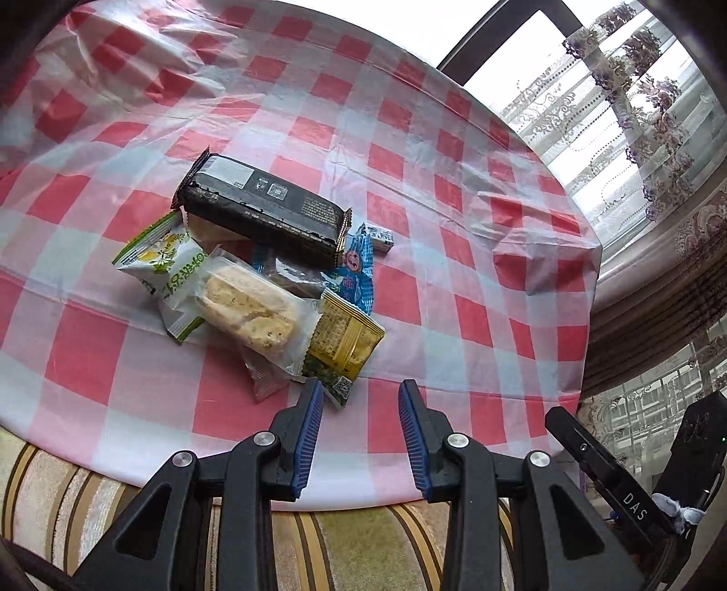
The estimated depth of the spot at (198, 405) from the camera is 14 cm.
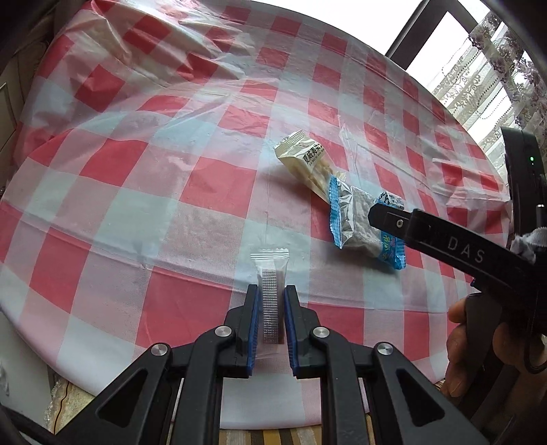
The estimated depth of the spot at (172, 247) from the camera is 14 cm.
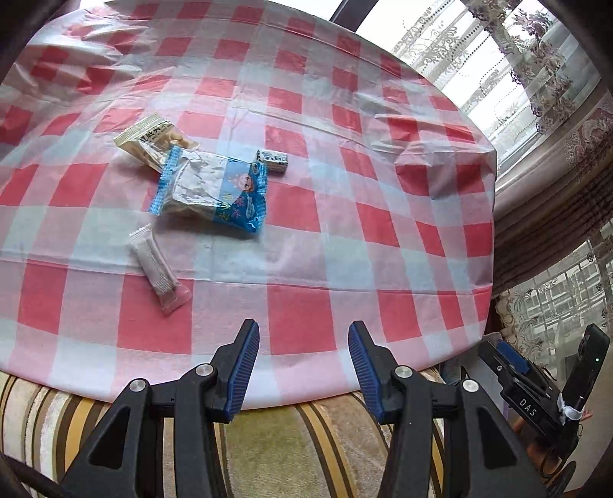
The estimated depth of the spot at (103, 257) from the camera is 13 cm.
